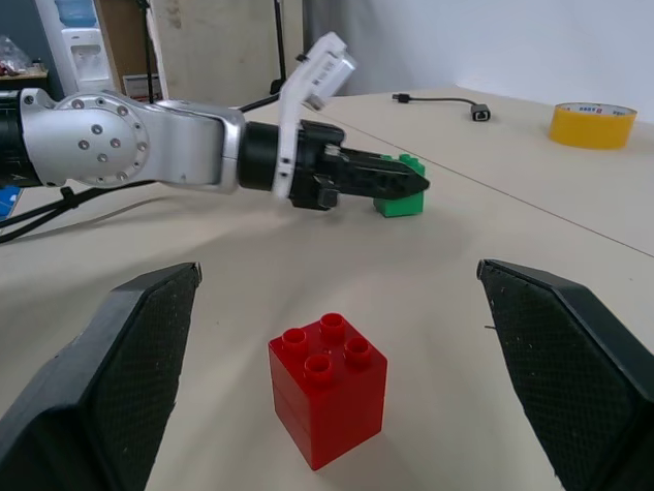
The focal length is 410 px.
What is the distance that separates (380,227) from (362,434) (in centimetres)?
18.3

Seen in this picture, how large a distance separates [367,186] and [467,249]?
8.2 centimetres

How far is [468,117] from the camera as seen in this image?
0.65 meters

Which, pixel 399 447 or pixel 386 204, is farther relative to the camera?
pixel 386 204

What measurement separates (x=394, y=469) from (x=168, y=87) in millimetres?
1284

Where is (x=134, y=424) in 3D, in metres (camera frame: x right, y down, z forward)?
(-0.032, 0.030, 0.066)

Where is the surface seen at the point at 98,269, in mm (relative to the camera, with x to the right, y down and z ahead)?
(-150, 16, 264)

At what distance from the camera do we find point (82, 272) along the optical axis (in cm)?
26.1

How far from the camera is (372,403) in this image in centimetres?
14.6

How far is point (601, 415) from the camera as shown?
6.3 centimetres

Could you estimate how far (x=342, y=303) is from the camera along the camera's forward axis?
22.9cm

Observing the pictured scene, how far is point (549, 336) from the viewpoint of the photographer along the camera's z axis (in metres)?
0.08

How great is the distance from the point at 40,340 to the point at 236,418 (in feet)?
0.39

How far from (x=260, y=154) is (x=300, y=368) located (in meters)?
0.17

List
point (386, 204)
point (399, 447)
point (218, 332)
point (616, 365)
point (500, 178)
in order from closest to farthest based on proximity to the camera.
point (616, 365) < point (399, 447) < point (218, 332) < point (386, 204) < point (500, 178)

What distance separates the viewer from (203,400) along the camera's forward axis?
173mm

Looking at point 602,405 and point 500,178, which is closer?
point 602,405

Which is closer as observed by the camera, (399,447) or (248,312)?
(399,447)

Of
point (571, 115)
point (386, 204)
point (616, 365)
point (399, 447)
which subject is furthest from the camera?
point (571, 115)

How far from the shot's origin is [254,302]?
0.23 m

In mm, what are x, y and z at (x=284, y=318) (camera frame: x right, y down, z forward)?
(-23, 39, 218)

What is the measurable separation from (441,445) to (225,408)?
3.43 inches

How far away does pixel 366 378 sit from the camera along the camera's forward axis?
0.14 meters
